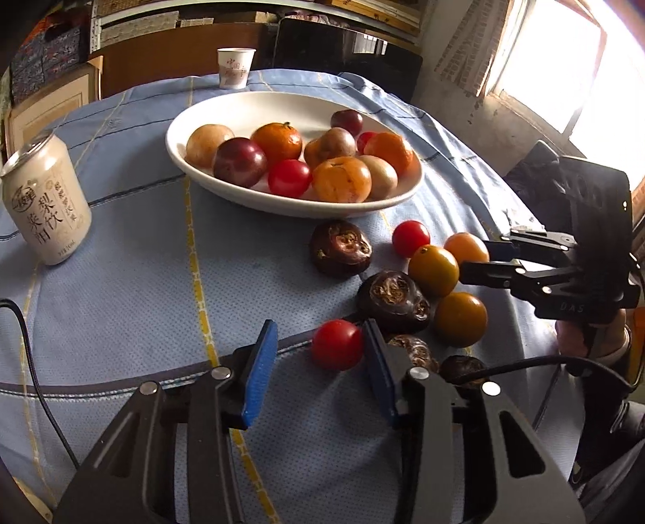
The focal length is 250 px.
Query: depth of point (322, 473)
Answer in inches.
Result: 3.5
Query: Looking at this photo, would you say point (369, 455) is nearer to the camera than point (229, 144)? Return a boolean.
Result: true
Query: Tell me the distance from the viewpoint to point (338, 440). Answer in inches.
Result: 4.1
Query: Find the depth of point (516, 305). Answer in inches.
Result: 7.3
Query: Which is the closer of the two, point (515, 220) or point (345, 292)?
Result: point (345, 292)
